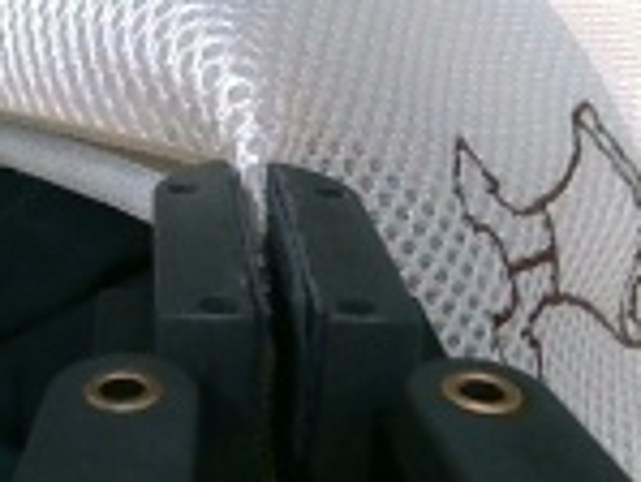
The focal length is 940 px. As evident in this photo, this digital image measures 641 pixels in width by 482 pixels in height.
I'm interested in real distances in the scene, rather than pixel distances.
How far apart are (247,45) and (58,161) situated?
42 millimetres

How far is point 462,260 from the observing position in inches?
6.65

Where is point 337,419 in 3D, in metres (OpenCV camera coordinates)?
(0.001, 0.015, 0.082)

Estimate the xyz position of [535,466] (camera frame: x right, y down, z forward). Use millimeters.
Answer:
(14, 15, 67)

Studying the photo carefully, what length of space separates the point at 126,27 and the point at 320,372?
8.6 centimetres

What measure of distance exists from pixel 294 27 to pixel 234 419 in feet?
0.30

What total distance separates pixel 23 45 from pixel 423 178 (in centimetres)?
7.3

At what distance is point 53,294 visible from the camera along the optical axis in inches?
6.21

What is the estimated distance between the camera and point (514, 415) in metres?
0.07

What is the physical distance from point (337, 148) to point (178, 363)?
0.08 metres

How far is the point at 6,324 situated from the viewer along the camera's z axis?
153mm

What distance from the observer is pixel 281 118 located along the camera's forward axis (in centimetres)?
14.0

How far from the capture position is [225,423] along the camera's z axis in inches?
3.21

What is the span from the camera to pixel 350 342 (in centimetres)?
8.1

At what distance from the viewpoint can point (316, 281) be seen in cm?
8.6

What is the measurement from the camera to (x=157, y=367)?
75 mm

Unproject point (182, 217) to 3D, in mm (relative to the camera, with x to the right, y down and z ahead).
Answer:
(-15, -2, 97)
